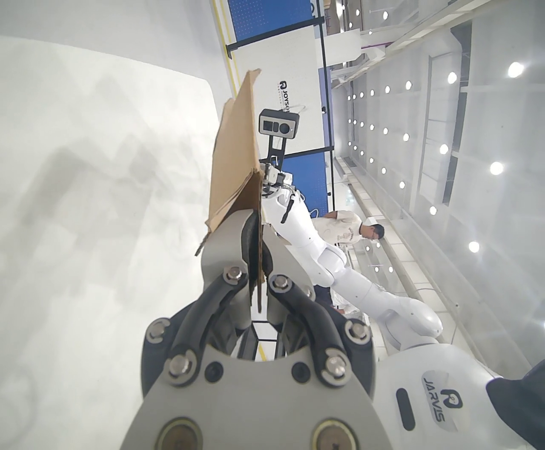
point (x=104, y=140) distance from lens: 10 inches
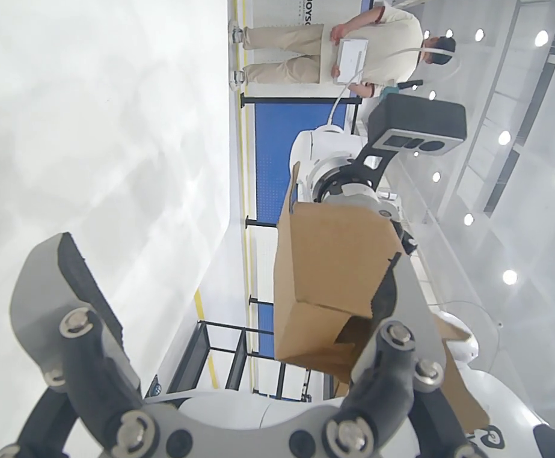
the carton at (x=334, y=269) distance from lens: 7 inches
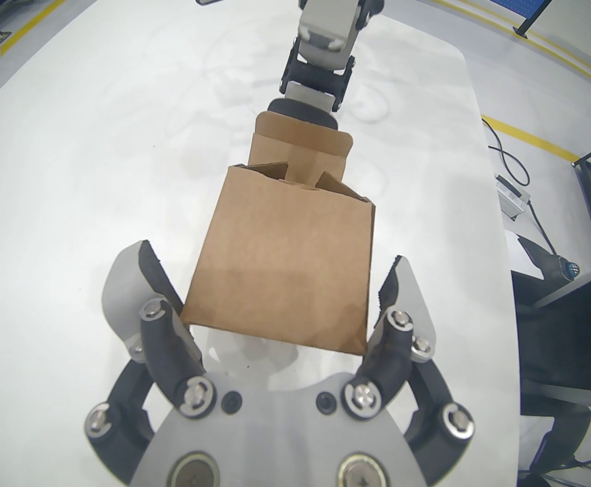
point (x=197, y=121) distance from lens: 9 inches
